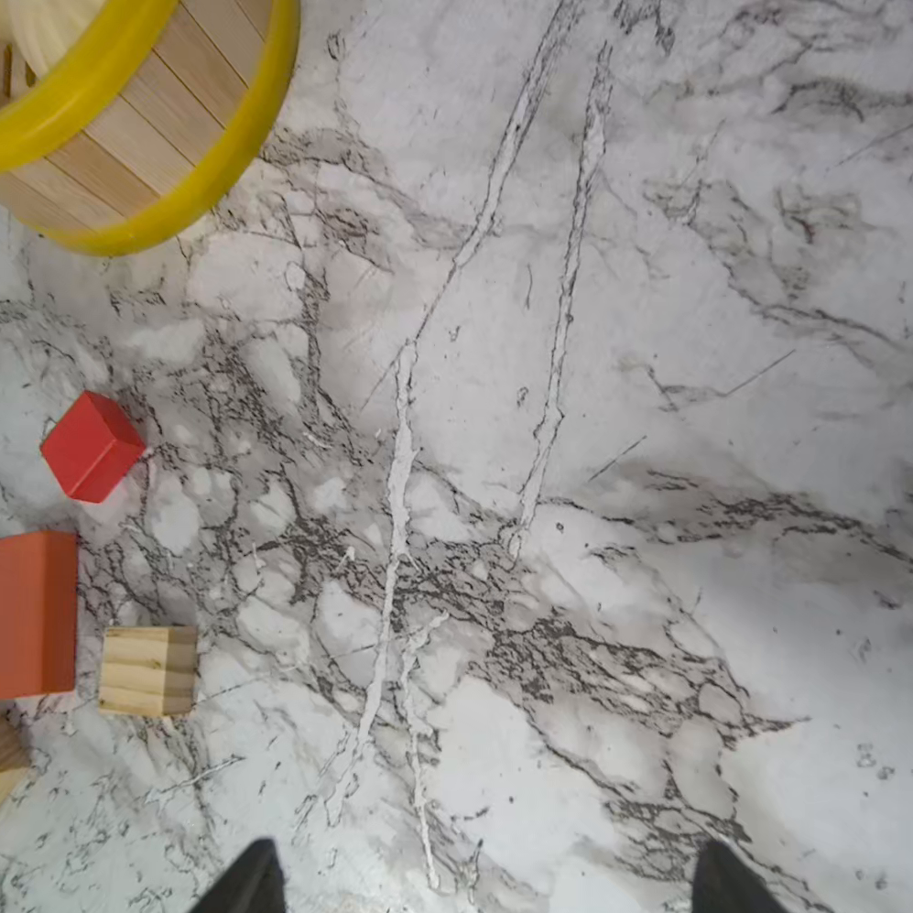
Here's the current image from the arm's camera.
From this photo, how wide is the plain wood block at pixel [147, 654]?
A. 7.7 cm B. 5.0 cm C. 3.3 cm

C. 3.3 cm

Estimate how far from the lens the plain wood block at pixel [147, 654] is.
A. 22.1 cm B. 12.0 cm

A. 22.1 cm

